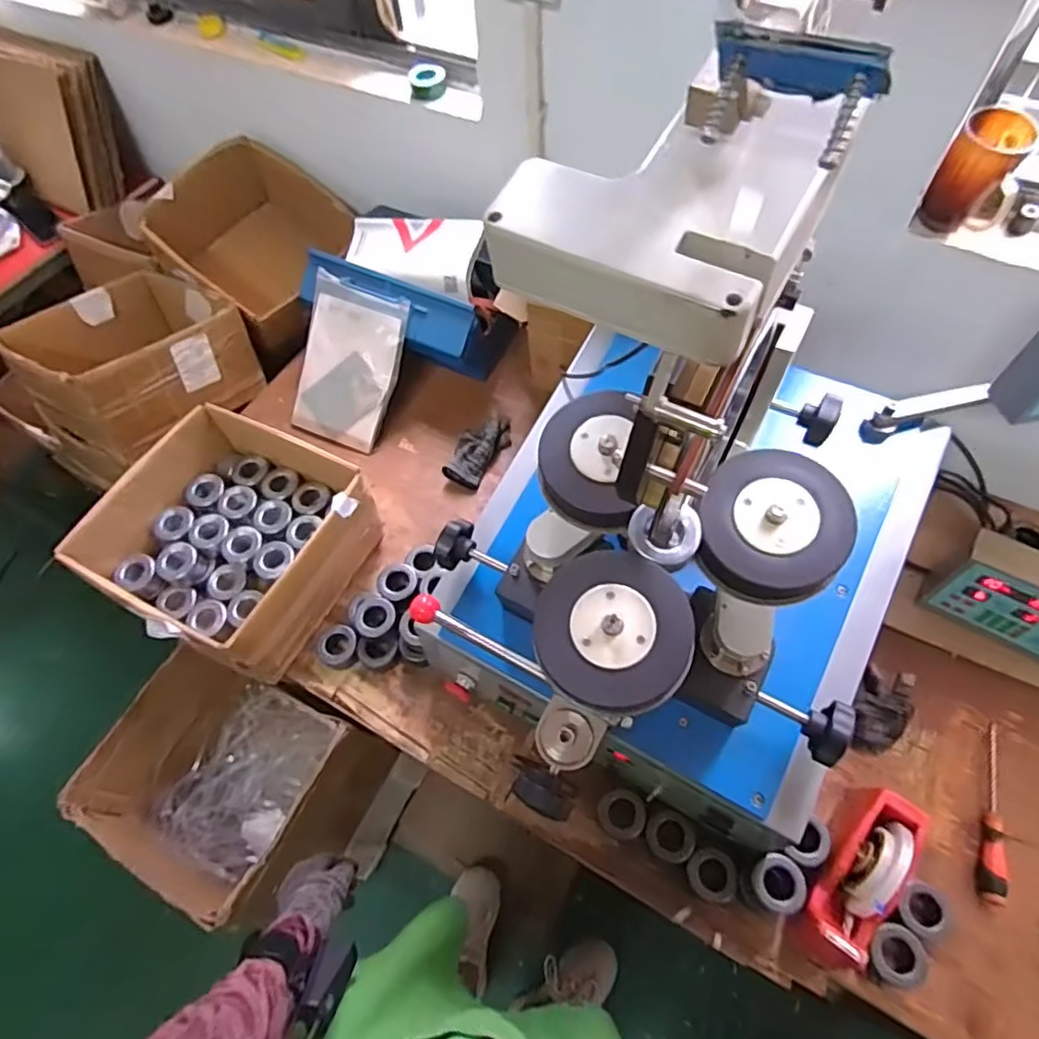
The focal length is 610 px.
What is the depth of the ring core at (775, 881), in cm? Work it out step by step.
Edges: (780, 853), (781, 916)
Actual span: about 7.4 cm
Span in the image = sqrt((781 - 780)^2 + (916 - 853)^2) = 63 px
Depth = focal length * actual span / span in the image = 610 * 7.4 / 63 = 71.7 cm
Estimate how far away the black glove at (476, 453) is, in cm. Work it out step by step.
Edges: (503, 416), (454, 483)
Actual span: about 15.1 cm
Span in the image = sqrt((503 - 454)^2 + (483 - 416)^2) = 83 px
Depth = focal length * actual span / span in the image = 610 * 15.1 / 83 = 111.0 cm
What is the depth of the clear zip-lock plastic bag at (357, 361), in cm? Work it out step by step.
Edges: (364, 291), (338, 444)
Actual span: about 28.4 cm
Span in the image = sqrt((364 - 338)^2 + (444 - 291)^2) = 155 px
Depth = focal length * actual span / span in the image = 610 * 28.4 / 155 = 111.8 cm
